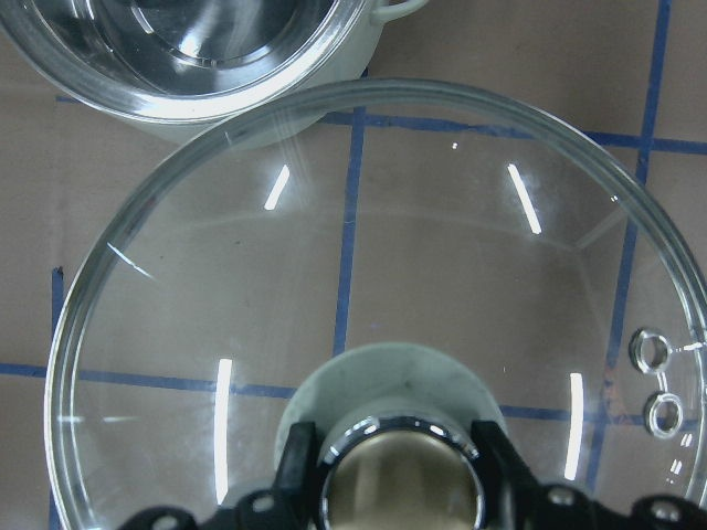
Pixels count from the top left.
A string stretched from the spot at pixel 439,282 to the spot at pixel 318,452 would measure 12.0 inches.
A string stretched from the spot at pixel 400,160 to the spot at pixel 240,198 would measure 5.4 inches.
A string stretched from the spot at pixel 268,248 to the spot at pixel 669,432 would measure 11.8 inches.
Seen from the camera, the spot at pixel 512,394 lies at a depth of 17.6 inches.
